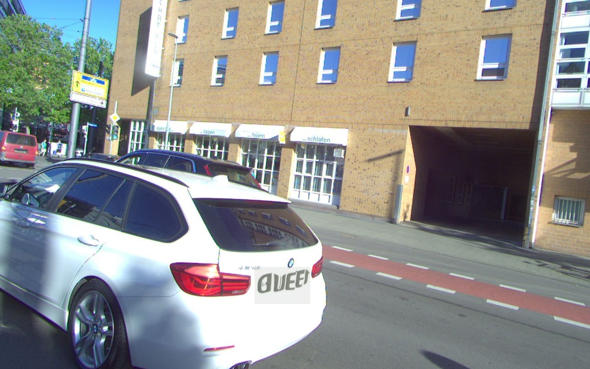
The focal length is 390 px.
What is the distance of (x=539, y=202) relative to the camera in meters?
14.3

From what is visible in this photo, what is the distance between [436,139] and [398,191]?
548 centimetres

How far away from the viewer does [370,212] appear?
1797cm

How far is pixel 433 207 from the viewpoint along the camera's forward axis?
877 inches

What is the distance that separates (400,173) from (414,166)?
151 cm

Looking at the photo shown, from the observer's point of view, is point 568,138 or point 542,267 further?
point 568,138

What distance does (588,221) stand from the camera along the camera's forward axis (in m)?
13.8

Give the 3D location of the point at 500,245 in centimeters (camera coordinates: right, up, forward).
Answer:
(768, -219, 1417)

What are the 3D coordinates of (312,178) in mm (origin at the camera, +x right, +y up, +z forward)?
(928, 301, 20089)

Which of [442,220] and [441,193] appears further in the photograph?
[441,193]

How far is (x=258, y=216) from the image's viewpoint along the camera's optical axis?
2.75m

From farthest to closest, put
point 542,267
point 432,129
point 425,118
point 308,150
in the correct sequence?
point 308,150
point 432,129
point 425,118
point 542,267

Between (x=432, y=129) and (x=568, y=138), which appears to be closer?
(x=568, y=138)

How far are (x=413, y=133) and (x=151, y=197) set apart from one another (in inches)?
643

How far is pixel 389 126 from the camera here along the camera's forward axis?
17.6 m

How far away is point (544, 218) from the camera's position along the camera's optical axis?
1456cm

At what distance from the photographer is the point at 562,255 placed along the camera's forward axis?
13.5 metres

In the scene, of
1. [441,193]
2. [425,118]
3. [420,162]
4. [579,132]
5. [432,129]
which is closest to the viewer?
[579,132]

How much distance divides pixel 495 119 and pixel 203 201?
604 inches

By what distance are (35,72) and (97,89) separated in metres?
45.8

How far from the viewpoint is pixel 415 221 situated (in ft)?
61.9

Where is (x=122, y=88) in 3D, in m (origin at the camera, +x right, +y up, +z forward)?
(-12.70, 6.86, 29.75)

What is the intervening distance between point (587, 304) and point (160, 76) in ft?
86.8
